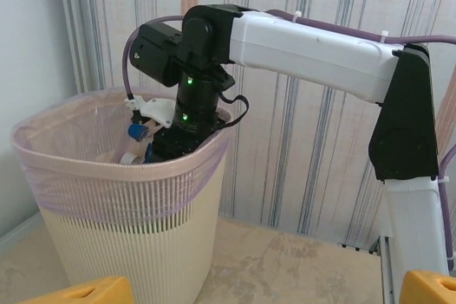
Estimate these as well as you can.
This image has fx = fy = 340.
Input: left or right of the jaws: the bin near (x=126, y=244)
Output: Hmm, left.
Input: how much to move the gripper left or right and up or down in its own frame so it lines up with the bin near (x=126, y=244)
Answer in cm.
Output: Shift 17.2 centimeters left and 20.5 centimeters down.
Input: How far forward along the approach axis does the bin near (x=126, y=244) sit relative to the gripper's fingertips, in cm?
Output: 26.5 centimeters along the approach axis.
